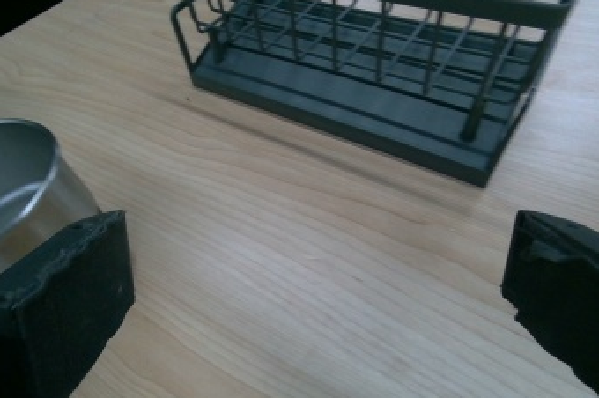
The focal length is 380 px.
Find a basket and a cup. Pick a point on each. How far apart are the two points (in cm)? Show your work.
Basket: at (400, 67), depth ≈ 25.7 cm
Cup: at (0, 194), depth ≈ 19.4 cm
Offset in the image plane ≈ 23.9 cm
Depth offset = 25.7 - 19.4 = 6.3 cm
Distance = √(offset in the image plane² + depth offset²) = √(23.9² + 6.3²) = 24.7 cm
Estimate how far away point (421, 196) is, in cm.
22.2
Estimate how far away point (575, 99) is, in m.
0.26
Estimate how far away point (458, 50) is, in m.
0.25
